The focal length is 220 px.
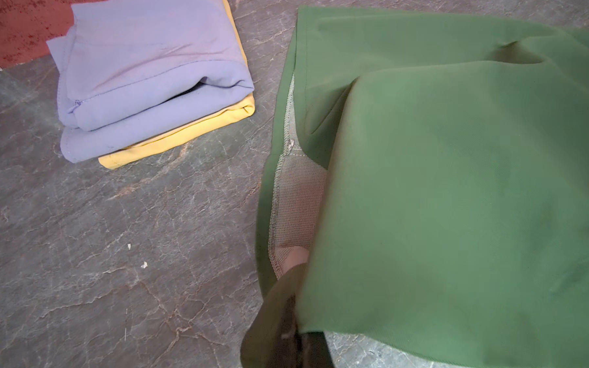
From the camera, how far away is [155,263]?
0.230 m

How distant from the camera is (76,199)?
271mm

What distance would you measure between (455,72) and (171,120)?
0.281 meters

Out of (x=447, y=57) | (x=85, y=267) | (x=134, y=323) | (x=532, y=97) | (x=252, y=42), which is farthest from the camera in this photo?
(x=252, y=42)

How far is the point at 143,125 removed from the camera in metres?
0.236

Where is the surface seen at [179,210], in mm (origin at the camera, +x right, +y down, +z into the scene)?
(-127, 27, 248)

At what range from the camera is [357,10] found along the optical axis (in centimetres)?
31.7

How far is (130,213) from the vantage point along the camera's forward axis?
25.4 centimetres

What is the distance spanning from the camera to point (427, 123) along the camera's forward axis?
183 millimetres

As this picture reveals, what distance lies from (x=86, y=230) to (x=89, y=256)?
0.030m

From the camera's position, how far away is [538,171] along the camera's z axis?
16.5 centimetres

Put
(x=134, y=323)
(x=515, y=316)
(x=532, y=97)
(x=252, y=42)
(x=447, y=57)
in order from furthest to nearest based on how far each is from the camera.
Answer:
(x=252, y=42) → (x=447, y=57) → (x=134, y=323) → (x=532, y=97) → (x=515, y=316)

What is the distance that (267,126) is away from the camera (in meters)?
0.274

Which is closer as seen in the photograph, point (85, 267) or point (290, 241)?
point (290, 241)

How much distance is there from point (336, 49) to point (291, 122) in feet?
0.386

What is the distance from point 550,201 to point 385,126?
0.426 ft

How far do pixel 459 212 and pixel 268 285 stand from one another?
0.168 meters

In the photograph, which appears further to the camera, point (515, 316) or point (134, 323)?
point (134, 323)

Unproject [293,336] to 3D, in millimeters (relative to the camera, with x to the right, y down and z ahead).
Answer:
(0, 46, 72)

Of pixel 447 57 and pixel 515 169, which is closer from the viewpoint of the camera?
pixel 515 169

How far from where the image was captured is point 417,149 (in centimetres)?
17.7

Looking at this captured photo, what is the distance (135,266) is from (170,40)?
0.246 meters

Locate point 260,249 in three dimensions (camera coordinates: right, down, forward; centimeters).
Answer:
(-3.3, 6.0, 21.8)
